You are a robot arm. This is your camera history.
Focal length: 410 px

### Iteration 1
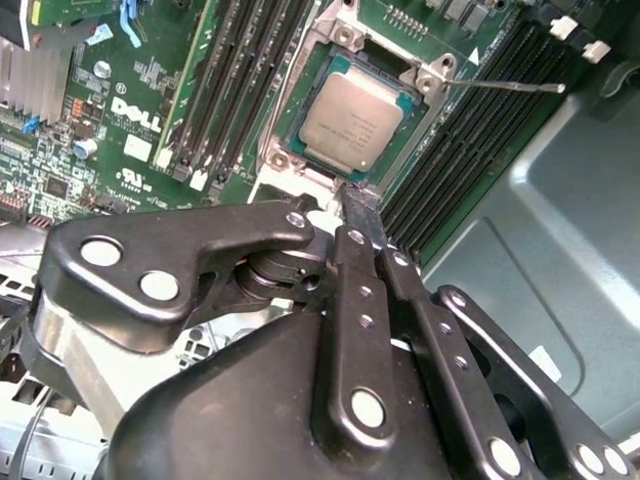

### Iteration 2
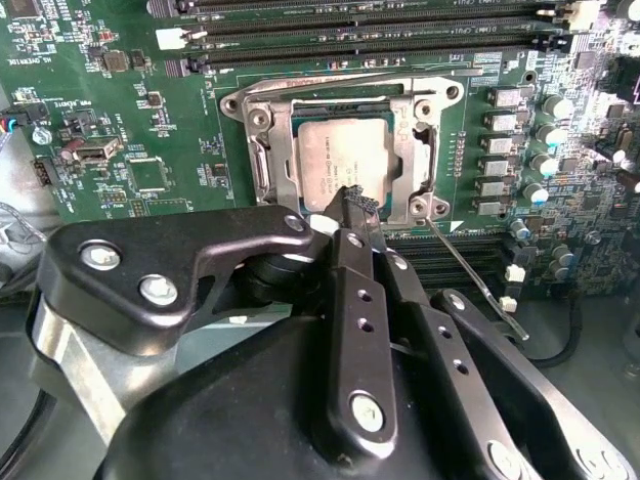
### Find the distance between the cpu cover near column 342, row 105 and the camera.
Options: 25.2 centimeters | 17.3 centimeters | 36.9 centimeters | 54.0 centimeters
17.3 centimeters

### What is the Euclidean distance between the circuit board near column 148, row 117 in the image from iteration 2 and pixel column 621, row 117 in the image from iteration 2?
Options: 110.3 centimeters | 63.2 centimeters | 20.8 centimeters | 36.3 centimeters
20.8 centimeters

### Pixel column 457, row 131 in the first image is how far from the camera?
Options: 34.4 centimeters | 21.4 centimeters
21.4 centimeters

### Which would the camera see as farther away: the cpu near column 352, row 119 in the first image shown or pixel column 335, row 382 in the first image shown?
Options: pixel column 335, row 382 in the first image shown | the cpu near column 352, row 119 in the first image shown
the cpu near column 352, row 119 in the first image shown

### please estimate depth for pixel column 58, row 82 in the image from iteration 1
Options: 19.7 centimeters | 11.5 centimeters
19.7 centimeters

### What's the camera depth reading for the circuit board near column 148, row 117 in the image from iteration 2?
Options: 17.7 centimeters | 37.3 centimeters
17.7 centimeters

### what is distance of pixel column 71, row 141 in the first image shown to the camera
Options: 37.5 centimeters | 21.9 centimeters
21.9 centimeters

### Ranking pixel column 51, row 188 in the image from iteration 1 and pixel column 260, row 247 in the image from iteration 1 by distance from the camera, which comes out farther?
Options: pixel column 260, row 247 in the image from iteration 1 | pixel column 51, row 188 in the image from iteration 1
pixel column 51, row 188 in the image from iteration 1

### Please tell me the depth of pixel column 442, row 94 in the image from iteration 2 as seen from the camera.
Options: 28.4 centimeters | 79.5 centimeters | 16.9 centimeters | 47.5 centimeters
16.9 centimeters

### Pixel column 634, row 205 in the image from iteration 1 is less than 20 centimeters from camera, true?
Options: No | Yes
Yes

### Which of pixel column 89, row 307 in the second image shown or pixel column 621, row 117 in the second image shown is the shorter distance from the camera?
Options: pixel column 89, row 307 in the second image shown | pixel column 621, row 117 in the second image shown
pixel column 89, row 307 in the second image shown

